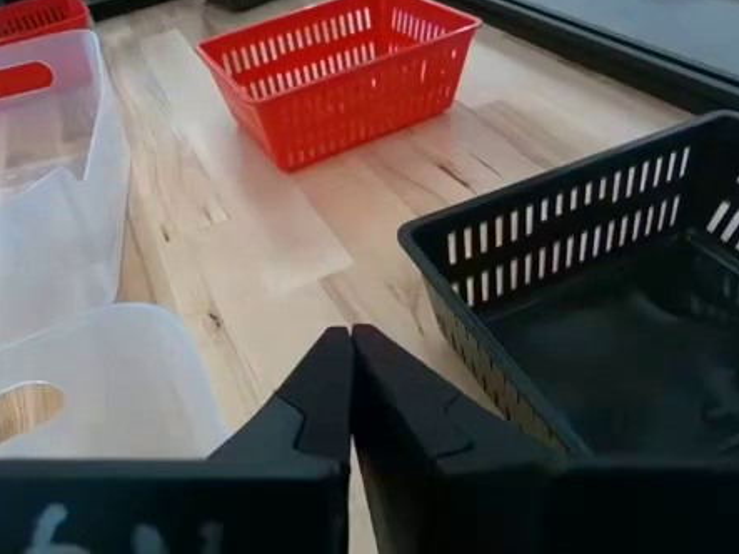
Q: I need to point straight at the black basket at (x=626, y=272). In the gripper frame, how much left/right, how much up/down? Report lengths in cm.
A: Right 13.5 centimetres, down 3.4 centimetres.
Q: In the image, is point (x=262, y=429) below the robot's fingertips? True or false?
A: True.
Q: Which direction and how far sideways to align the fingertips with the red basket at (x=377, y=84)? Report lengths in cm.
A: Right 3.9 centimetres.
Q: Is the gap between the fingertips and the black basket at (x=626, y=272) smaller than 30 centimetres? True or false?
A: True.
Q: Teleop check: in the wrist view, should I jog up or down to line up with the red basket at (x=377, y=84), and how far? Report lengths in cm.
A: Up 3.9 centimetres.
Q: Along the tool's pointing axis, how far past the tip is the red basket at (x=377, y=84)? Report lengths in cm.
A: Roughly 23.9 centimetres.
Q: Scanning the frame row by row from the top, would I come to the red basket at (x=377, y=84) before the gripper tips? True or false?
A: True.
